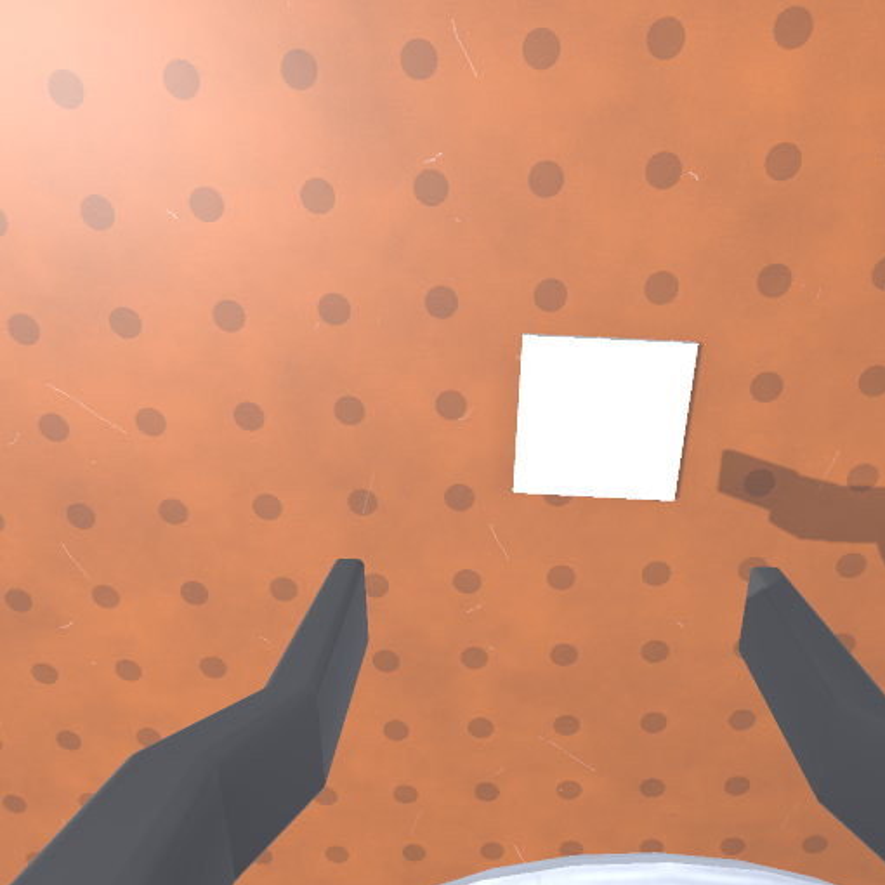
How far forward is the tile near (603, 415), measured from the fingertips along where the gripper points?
around 0.141 m

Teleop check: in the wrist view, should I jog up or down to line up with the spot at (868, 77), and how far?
0.103 m up

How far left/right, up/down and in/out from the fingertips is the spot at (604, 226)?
0.027 m to the right / 0.056 m up / 0.144 m forward

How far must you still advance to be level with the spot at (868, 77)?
around 0.143 m

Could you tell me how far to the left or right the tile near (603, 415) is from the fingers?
0.030 m to the right

